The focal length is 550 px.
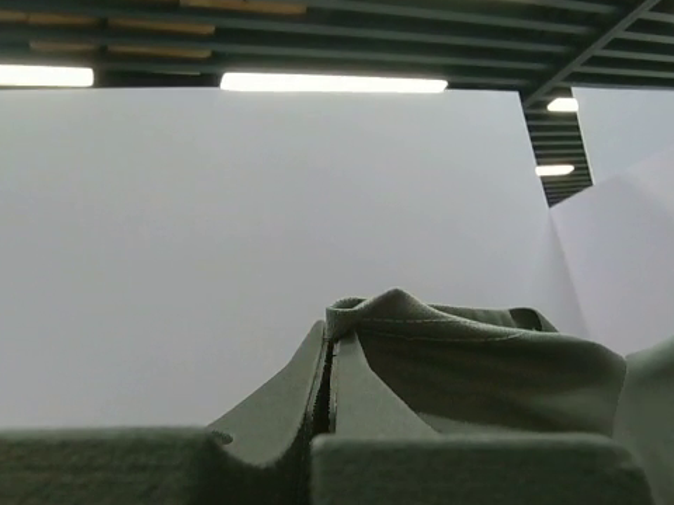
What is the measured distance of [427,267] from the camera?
1.033m

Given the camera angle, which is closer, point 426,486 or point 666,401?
point 426,486

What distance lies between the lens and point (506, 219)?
1.135 meters

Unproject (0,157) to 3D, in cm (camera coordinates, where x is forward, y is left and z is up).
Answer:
(83.9, 50.4, 14.2)

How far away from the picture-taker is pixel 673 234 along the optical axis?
3.148ft

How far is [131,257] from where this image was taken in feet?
2.834

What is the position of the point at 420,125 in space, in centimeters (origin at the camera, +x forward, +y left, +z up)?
(112.6, -17.1, 26.0)

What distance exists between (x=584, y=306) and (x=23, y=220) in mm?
1044

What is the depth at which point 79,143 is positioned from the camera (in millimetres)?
885

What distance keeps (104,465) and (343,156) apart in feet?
3.377

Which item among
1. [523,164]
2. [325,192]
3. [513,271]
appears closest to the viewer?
[325,192]

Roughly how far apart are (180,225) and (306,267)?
0.220m

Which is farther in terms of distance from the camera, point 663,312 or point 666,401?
point 663,312

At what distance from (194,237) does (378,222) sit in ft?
1.094

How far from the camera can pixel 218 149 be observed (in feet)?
3.156

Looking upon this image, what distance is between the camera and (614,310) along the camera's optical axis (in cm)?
107.3

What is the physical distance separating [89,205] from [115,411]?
0.317m

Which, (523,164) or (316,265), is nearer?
(316,265)

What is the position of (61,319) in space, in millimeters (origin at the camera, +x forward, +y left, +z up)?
(807, 401, -97)

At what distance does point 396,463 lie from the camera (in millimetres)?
32

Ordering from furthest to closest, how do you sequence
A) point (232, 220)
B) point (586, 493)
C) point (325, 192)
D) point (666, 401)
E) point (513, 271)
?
point (513, 271)
point (325, 192)
point (232, 220)
point (666, 401)
point (586, 493)

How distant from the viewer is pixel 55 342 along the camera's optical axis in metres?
0.796

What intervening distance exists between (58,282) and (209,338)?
0.772 ft
